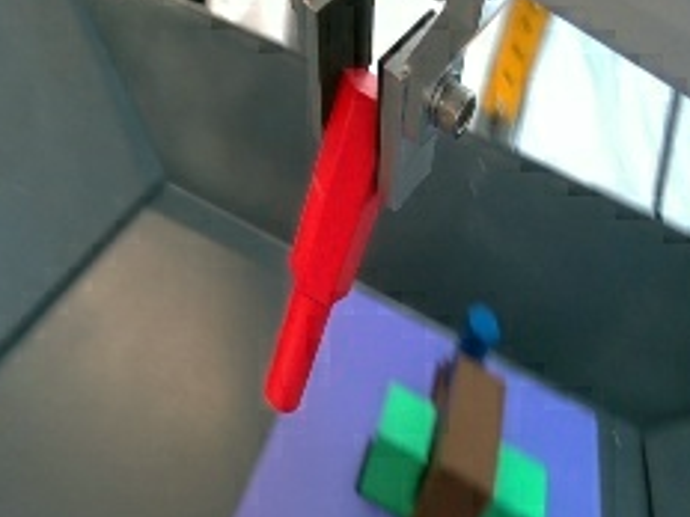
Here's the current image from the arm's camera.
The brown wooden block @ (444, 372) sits 14.1 inches from the camera.
